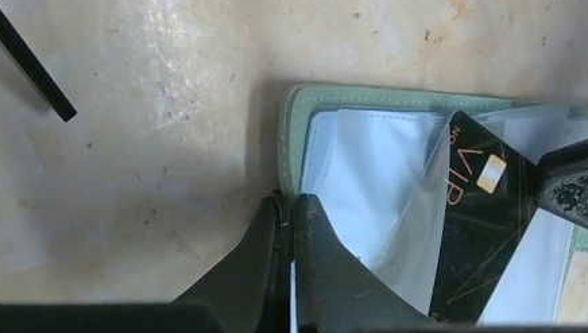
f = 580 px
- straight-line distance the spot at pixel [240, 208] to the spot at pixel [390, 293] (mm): 70
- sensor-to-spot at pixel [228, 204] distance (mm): 147
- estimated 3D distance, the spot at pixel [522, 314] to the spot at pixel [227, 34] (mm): 166
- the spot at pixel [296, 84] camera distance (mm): 149
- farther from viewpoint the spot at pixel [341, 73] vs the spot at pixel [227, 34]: spot at pixel [341, 73]
